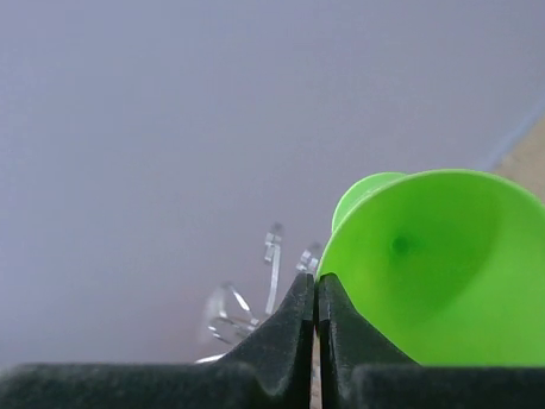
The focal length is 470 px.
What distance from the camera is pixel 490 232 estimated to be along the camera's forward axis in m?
0.170

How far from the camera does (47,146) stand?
768 mm

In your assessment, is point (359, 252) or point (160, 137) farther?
point (160, 137)

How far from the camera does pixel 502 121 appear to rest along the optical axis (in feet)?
2.473

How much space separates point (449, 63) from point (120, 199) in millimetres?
577

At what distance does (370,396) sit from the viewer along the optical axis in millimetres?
33

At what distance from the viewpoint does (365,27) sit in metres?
0.687

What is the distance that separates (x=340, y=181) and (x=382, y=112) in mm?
137

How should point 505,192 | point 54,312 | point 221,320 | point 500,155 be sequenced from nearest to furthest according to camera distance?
point 505,192 < point 221,320 < point 500,155 < point 54,312

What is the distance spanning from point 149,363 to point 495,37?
2.966ft

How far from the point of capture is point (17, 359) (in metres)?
0.999

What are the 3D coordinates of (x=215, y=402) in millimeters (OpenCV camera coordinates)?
(-4, 14, 33)

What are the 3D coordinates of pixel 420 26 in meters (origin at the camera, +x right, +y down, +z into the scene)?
(0.219, -0.262, 0.685)

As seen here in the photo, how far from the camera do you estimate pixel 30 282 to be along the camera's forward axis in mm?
900

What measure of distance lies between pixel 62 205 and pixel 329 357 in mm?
823

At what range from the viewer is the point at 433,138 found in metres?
0.769

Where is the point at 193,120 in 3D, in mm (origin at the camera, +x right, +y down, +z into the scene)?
(-121, -129, 752)

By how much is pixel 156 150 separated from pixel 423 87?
1.426ft

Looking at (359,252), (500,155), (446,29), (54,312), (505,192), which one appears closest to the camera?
(505,192)

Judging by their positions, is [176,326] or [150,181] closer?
[150,181]

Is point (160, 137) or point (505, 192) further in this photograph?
point (160, 137)

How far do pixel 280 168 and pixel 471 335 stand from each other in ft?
2.084

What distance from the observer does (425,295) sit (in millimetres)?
188
